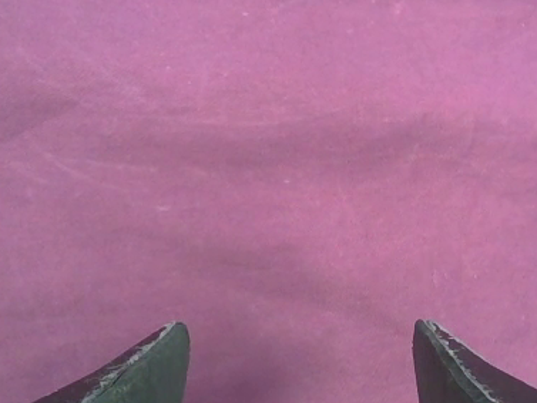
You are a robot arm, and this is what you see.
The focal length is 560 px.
side shift to align with the cloth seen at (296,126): 0.5 cm to the left
estimated depth of the cloth: 20.9 cm
